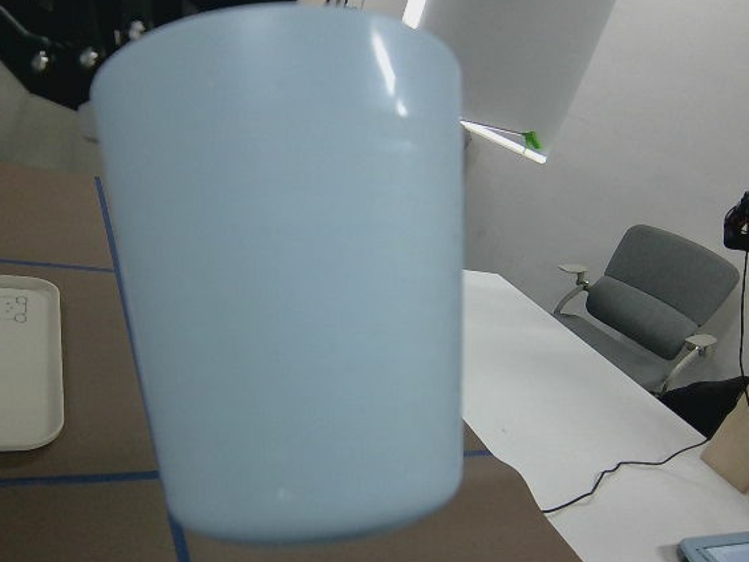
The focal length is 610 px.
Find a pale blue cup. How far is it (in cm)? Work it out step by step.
Position in the image: (280, 140)
Edge pixels: (263, 5), (341, 535)
Size in the image = sqrt((341 - 263)^2 + (535 - 5)^2) = 536 px
True size ≈ 12.4 cm
Depth = focal length * true size / size in the image = 610 * 12.4 / 536 = 14.1 cm
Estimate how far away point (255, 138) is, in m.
0.137
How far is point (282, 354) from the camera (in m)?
0.142
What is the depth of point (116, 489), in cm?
53.4
